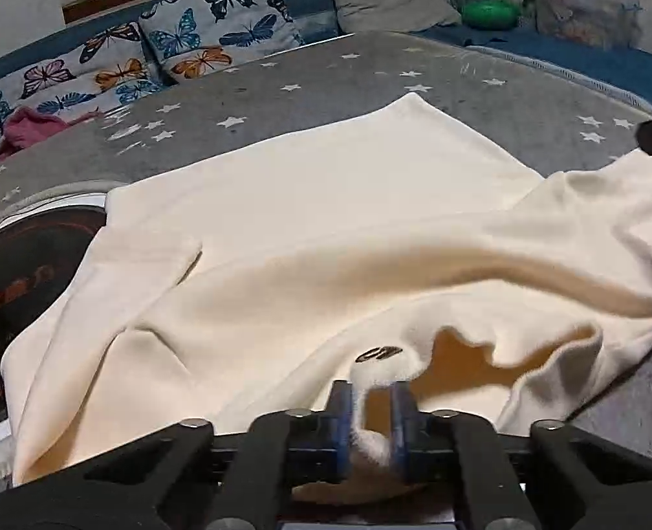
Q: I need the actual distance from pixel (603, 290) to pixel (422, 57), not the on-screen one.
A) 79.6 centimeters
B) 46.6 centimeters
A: B
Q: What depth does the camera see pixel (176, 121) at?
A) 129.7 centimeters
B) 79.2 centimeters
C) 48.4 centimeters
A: C
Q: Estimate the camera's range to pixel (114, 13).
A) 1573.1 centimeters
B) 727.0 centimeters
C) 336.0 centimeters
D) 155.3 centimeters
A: D
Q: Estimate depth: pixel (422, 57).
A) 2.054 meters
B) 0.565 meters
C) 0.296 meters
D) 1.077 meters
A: B
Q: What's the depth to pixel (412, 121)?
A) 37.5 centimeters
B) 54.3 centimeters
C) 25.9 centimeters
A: A
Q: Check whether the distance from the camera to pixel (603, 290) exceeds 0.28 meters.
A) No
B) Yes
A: A
